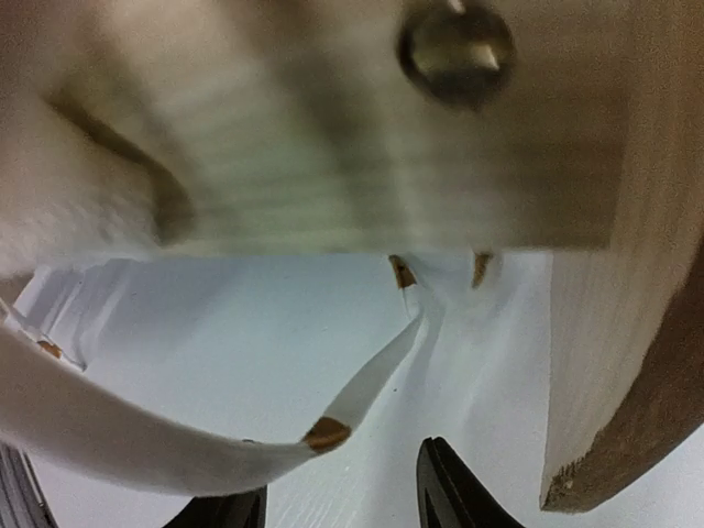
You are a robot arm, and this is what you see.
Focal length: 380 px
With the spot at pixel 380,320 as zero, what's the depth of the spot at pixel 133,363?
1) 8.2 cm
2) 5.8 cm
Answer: 2)
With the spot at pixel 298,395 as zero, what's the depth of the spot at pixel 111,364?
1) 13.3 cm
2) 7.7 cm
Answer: 2)
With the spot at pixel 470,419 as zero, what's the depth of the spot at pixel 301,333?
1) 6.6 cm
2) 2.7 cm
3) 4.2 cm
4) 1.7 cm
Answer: 1)
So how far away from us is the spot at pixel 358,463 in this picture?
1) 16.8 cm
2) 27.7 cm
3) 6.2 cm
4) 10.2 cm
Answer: 1)
